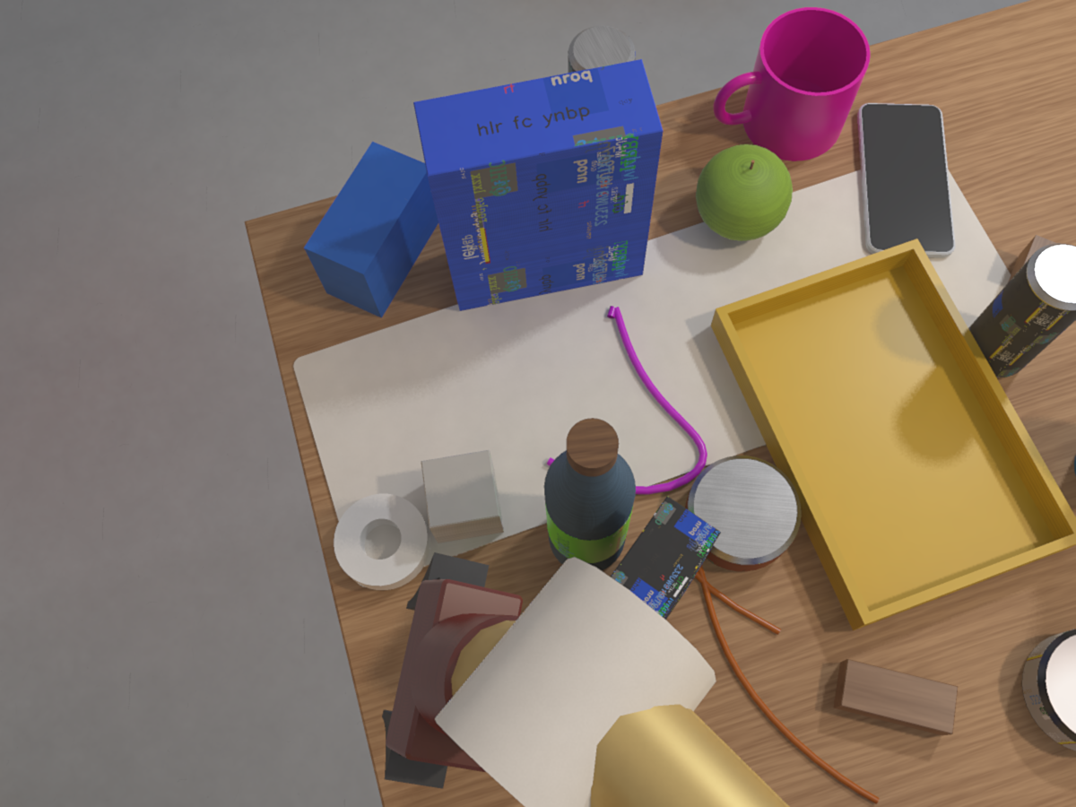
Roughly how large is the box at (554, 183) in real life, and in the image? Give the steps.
True size ≈ 15.9 cm
Endpoints: (435, 206), (657, 164)
Size in pixels = √((657 - 435)² + (206 - 164)²) = 226 px
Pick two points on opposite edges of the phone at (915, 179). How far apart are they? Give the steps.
True size ≈ 7.6 cm
Endpoints: (861, 183), (948, 177)
Size in pixels = √((948 - 861)² + (183 - 177)²) = 87 px
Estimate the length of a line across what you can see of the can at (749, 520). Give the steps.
True size ≈ 8.5 cm
Endpoints: (724, 458), (767, 564)
Size in pixels = √((767 - 724)² + (564 - 458)²) = 114 px
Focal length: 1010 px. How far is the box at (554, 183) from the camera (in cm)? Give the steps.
Depth = focal length × true size / size in pixels = 1010 × 15.9 / 226 = 71.1 cm
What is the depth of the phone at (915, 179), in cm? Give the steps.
Depth = focal length × true size / size in pixels = 1010 × 7.6 / 87 = 88.2 cm
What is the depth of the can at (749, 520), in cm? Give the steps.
Depth = focal length × true size / size in pixels = 1010 × 8.5 / 114 = 75.3 cm
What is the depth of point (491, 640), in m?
0.42
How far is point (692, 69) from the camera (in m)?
1.98
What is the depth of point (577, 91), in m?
0.69
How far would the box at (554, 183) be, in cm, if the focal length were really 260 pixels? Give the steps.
Depth = focal length × true size / size in pixels = 260 × 15.9 / 226 = 18.3 cm
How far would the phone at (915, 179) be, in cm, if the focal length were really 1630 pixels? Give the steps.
Depth = focal length × true size / size in pixels = 1630 × 7.6 / 87 = 142.4 cm
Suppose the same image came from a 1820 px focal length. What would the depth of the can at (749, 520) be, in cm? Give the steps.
Depth = focal length × true size / size in pixels = 1820 × 8.5 / 114 = 135.7 cm
